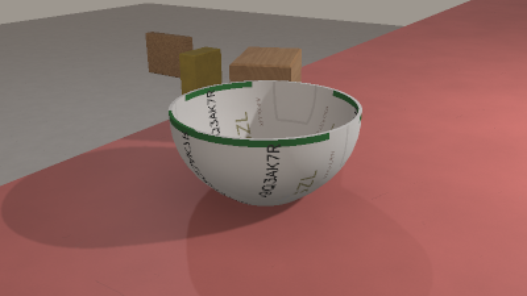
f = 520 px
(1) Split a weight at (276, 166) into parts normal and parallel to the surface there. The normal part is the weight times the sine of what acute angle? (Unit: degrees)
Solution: 12
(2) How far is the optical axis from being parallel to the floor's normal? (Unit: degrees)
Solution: 68
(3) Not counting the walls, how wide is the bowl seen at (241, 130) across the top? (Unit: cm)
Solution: 10
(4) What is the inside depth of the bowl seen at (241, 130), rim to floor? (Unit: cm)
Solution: 5
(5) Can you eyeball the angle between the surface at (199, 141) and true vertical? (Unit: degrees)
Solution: 2
